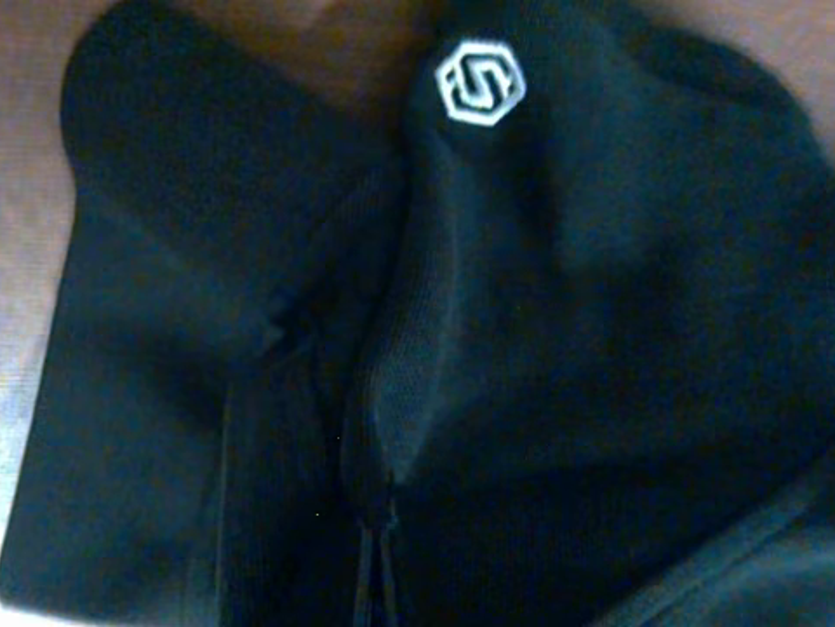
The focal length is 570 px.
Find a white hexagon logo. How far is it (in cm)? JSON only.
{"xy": [477, 82], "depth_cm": 13.9}
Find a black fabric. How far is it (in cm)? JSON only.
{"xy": [555, 314], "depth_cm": 17.0}
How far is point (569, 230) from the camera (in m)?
0.16
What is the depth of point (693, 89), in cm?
15.4
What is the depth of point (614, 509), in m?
0.19
